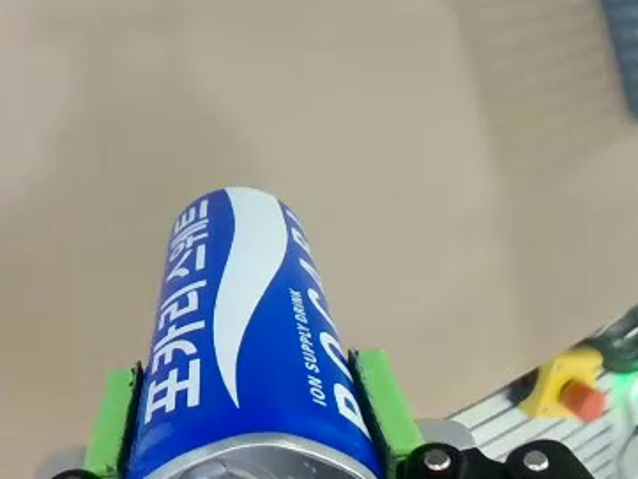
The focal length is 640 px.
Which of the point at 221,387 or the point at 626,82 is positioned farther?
the point at 626,82

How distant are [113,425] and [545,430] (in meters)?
0.696

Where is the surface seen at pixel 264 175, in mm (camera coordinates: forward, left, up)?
(398, 34, 40)

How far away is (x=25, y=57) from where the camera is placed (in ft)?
1.098

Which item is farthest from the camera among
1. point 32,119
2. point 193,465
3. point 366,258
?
point 366,258

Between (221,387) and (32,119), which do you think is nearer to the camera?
(221,387)

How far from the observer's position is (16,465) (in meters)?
0.388

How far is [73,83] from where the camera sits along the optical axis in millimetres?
348

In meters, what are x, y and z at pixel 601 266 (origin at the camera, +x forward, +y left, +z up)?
(0.512, -0.241, -0.025)

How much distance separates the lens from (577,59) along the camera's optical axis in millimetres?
461

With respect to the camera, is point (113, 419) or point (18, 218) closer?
point (113, 419)

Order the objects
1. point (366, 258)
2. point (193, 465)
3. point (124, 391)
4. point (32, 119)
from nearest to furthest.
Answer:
point (193, 465)
point (124, 391)
point (32, 119)
point (366, 258)

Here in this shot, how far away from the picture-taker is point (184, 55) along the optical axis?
1.200ft

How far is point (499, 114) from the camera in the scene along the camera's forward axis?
446mm

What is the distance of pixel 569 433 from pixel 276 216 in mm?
677

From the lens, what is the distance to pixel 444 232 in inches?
17.75

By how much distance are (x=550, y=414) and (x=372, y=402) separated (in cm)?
58.4

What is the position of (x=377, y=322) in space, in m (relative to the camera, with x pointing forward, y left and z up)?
(0.449, -0.042, -0.058)

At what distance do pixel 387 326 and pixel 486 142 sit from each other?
0.147 meters

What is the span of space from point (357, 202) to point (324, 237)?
1.27 inches

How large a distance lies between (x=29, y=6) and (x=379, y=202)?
25.5cm

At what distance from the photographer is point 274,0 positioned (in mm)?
376

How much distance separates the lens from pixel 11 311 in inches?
14.36
